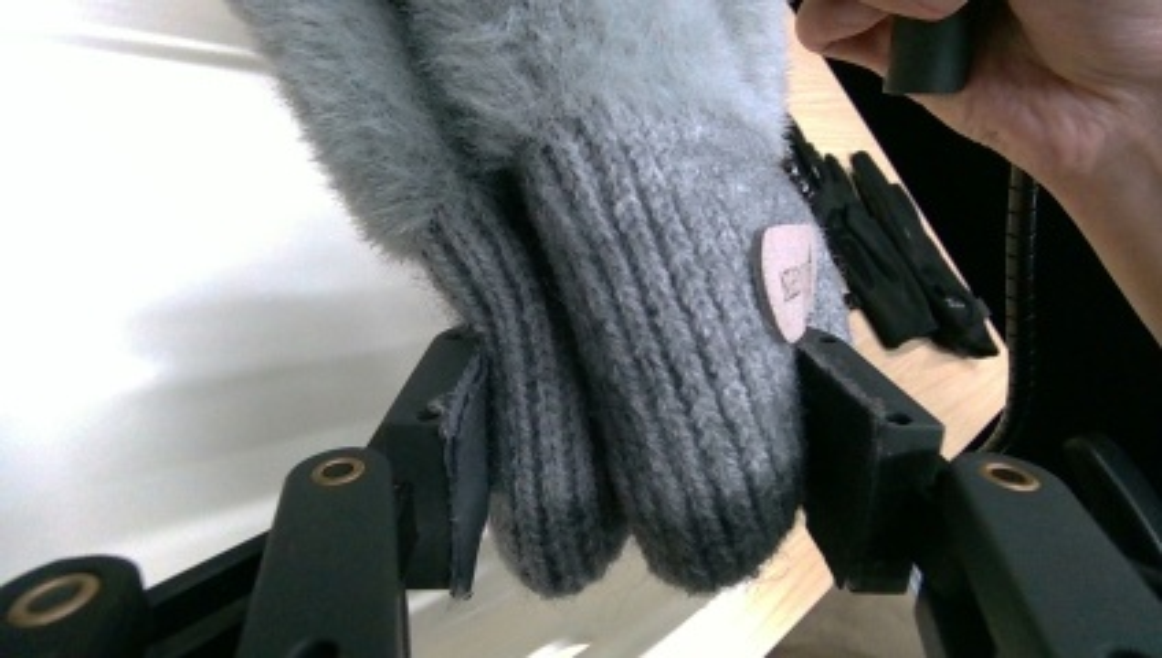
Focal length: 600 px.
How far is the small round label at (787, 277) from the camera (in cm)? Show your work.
True size ≈ 1.7 cm
Edges: (787, 226), (787, 341)
Size in the image = 341 − 226 = 115 px
Distance = focal length × true size / size in the image = 600 × 1.7 / 115 = 8.9 cm
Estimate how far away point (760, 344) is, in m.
0.082
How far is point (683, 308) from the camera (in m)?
0.078
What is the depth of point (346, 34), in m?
0.082
